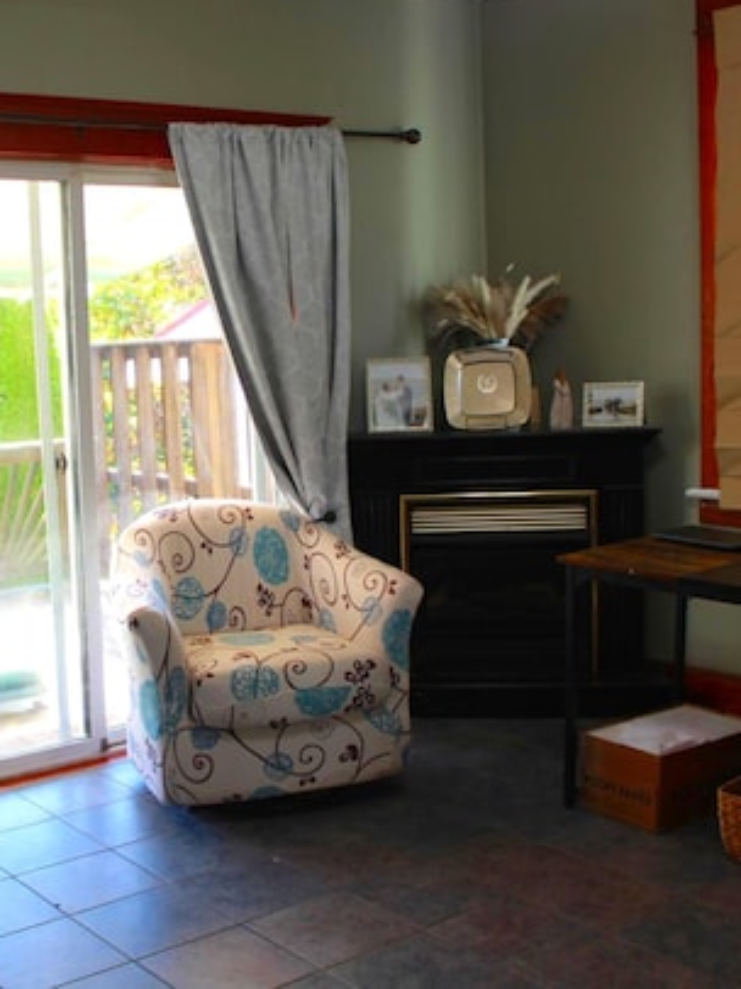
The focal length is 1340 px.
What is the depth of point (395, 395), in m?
4.621
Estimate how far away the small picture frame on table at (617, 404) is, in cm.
443.8
